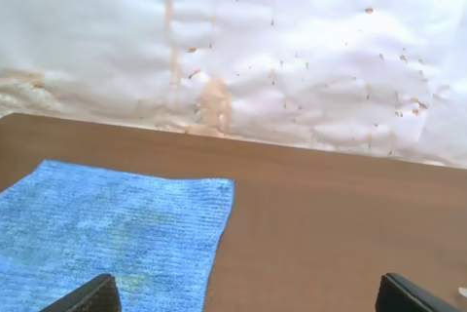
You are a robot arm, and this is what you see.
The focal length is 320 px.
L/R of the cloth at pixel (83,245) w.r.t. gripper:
left
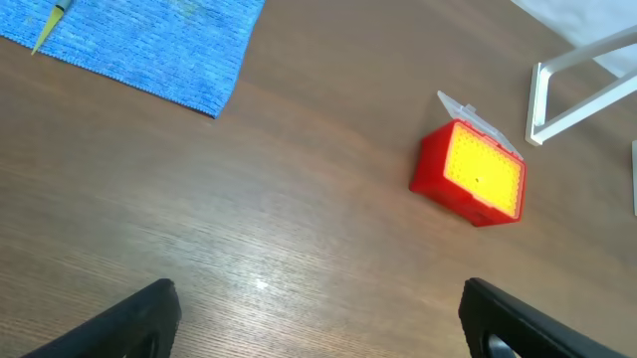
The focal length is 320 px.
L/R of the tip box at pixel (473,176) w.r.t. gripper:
right
